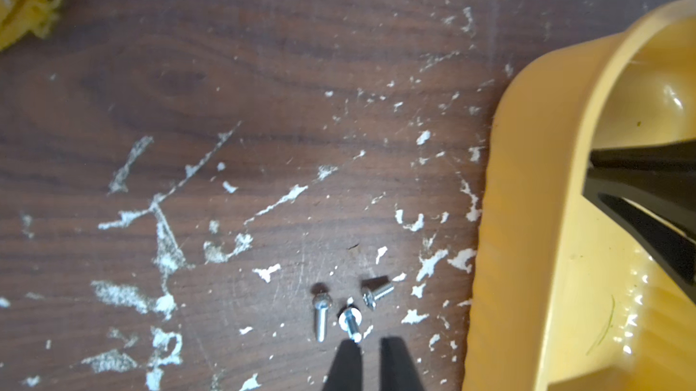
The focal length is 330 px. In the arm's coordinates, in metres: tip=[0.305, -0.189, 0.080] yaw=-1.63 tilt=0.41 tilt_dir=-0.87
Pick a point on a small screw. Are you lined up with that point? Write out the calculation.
Small screw: at (370, 294)
Going straight down, the gripper lands at: (323, 254)
Error right in the picture: about 0.023 m
Error up in the picture: about -0.022 m
Picture right, in the arm's axes = (cos(yaw), sin(yaw)) = (cos(-1.63), sin(-1.63)) = (-0.059, -0.998)
Picture up, in the arm's axes = (-sin(yaw), cos(yaw)) = (0.998, -0.059)
Move = error right * picture right + error up * picture up = 0.023 * (-0.059, -0.998) + (-0.022) * (0.998, -0.059) = (-0.023, -0.022) m
Target = tip + move = (0.305, -0.189) + (-0.023, -0.022) = (0.282, -0.211) m
Distance to move = sqrt((-0.023)^2 + (-0.022)^2) = 0.032 m
Lined up (within 0.02 m)? 0.032 >= 0.02, so no
